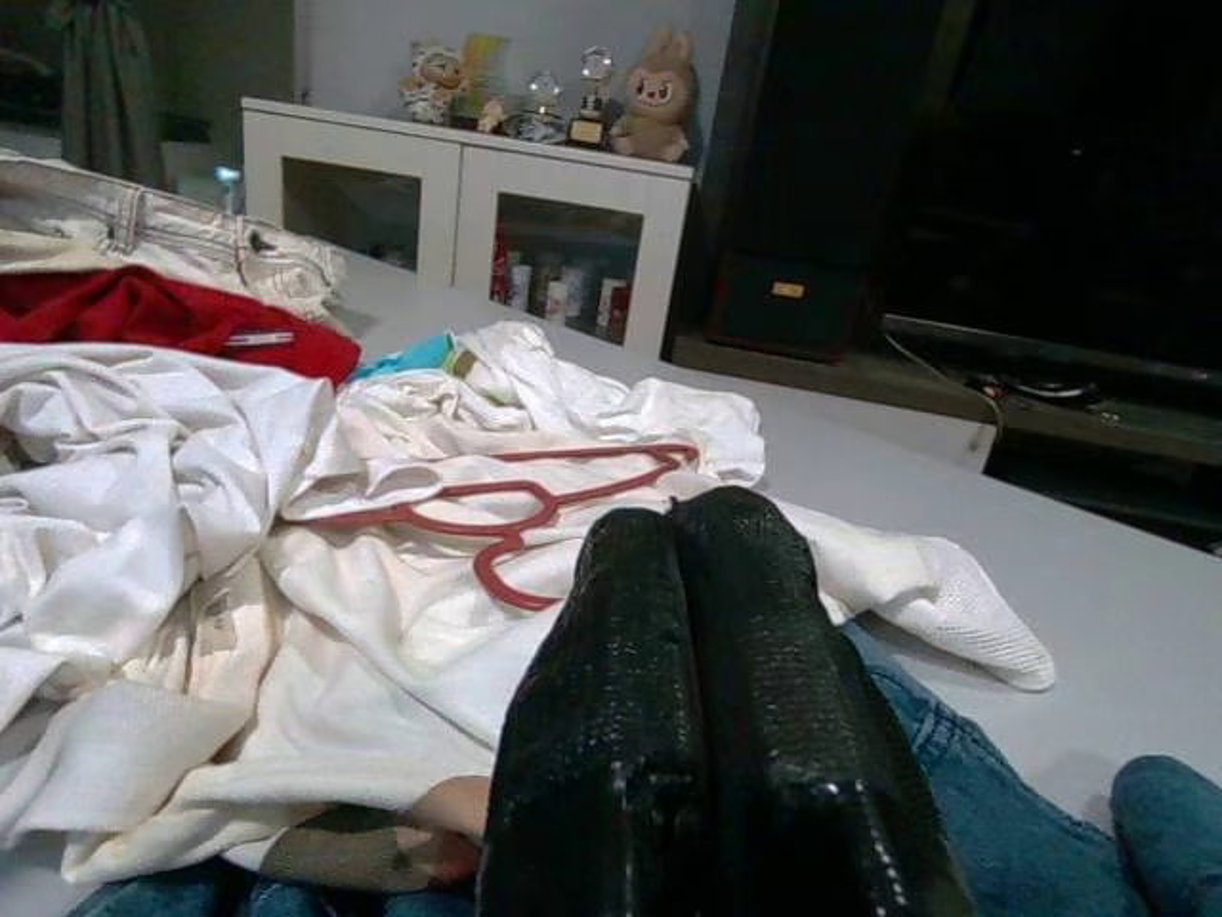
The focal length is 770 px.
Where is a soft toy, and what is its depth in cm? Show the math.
Location: (673, 96)
Endpoints: (626, 89), (694, 98)
Size in pixels = sqrt((694 - 626)**2 + (98 - 89)**2) = 69 px
Actual size ~ 13.9 cm
Distance from the camera = focal length * actual size / size in pixels = 770 * 13.9 / 69 = 155.1 cm
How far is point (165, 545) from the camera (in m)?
0.293
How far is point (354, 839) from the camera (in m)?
0.198
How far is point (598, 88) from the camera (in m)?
1.544
